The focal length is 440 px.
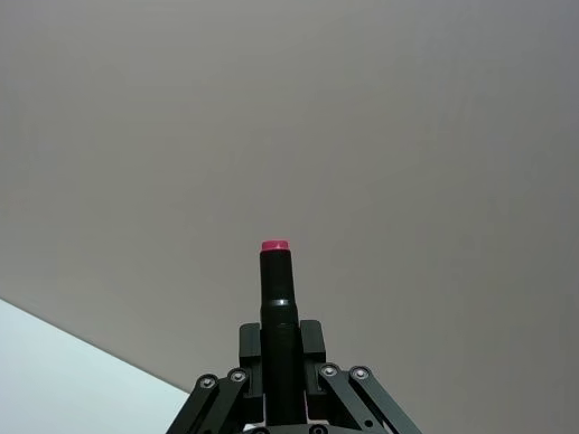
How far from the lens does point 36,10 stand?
473mm

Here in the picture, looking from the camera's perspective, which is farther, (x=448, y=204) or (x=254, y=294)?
(x=254, y=294)

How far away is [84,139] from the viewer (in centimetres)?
48.2

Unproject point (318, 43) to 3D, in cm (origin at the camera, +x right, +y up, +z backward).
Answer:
(2.5, 14.8, -37.1)

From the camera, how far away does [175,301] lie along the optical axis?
0.478 meters

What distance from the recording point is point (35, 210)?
21.02 inches

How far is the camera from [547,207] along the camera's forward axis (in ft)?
1.066

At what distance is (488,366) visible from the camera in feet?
1.189

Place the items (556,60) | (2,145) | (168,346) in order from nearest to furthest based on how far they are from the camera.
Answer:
(556,60)
(168,346)
(2,145)

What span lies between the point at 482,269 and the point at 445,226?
0.043 meters

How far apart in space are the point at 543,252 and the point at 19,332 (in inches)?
21.21

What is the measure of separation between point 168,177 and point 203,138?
0.059 metres

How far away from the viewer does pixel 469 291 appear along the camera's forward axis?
1.175 ft

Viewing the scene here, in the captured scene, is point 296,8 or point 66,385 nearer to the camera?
point 296,8

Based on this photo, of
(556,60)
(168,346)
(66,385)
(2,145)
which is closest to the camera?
(556,60)

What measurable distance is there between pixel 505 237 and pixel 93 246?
42.9cm

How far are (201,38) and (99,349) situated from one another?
363 mm

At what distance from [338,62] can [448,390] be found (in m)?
0.292

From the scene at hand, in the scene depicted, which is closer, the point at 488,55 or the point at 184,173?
the point at 488,55

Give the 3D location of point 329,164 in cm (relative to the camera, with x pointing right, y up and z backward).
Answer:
(3.5, 4.6, -38.6)

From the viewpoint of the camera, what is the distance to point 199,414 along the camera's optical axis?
126 mm

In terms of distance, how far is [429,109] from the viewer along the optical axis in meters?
0.346

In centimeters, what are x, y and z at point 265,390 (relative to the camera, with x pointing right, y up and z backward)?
(-0.8, -5.6, -14.3)
